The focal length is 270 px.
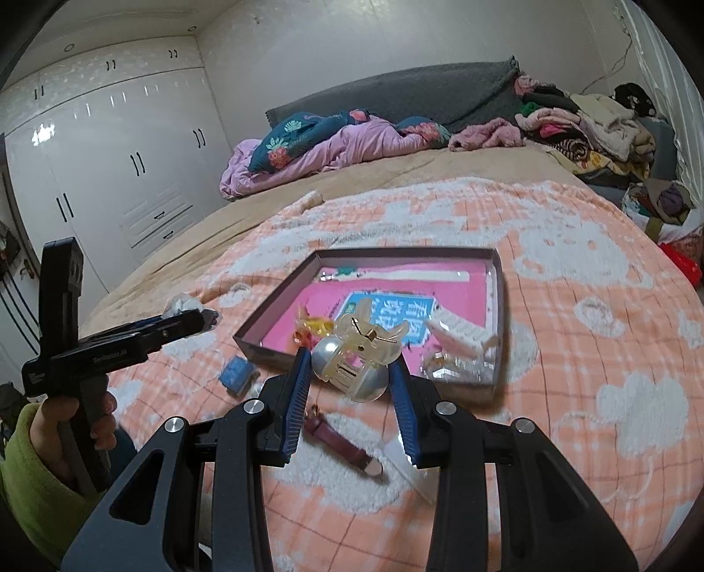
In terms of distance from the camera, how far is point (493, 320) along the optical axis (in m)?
0.28

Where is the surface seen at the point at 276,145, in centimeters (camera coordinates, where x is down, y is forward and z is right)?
(-85.9, 141.2, -43.6)

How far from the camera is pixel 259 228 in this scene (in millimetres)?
833

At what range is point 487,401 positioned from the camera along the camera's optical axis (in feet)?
0.65

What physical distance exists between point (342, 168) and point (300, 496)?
5.112ft

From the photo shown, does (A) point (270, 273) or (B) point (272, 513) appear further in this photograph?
(A) point (270, 273)

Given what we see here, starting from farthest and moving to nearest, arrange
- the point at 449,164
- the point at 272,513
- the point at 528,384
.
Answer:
1. the point at 449,164
2. the point at 528,384
3. the point at 272,513

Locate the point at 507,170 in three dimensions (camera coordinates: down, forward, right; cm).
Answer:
(-41.9, 77.0, 56.0)

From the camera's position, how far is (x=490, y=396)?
0.631 ft

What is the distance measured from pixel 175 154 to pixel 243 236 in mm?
2064

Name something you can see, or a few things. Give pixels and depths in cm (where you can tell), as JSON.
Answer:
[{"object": "orange clip", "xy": [315, 326], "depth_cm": 31.5}, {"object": "white wardrobe", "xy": [110, 176]}, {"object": "red-strapped watch", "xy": [341, 447], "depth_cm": 19.7}, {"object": "green sleeve", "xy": [27, 467]}, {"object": "pink floor", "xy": [477, 299], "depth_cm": 32.3}]

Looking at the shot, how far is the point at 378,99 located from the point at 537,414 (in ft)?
7.20

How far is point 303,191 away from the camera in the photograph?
3.934 ft

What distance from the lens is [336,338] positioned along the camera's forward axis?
0.13 metres

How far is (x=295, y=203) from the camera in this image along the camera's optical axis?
2.900ft

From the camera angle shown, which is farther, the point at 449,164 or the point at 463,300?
the point at 449,164

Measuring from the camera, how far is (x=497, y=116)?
4.681 feet

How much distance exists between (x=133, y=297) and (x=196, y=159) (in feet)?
7.07
